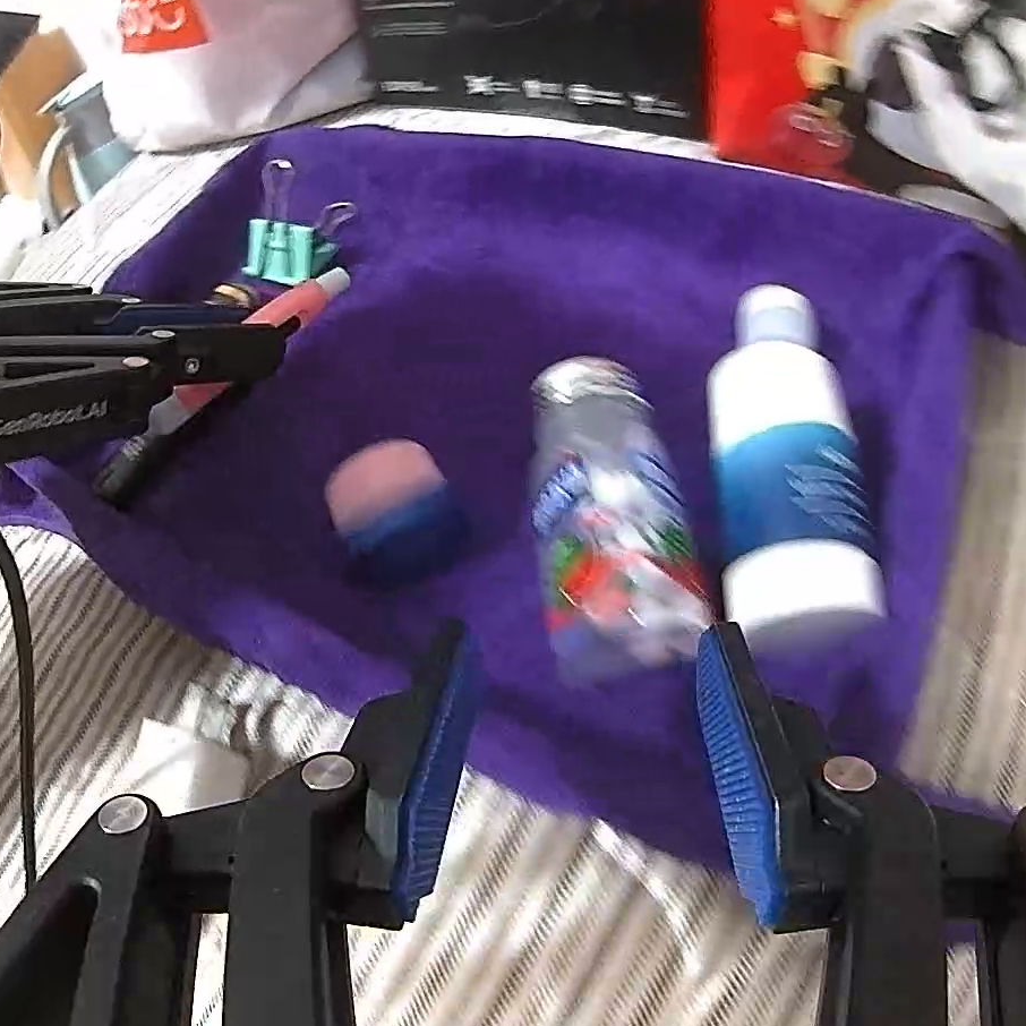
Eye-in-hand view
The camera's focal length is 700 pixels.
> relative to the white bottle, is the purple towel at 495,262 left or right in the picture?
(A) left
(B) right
A
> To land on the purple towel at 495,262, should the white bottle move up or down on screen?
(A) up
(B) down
A
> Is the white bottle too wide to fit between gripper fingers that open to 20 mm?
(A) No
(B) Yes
B
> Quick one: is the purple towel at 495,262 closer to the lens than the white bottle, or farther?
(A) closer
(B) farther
B
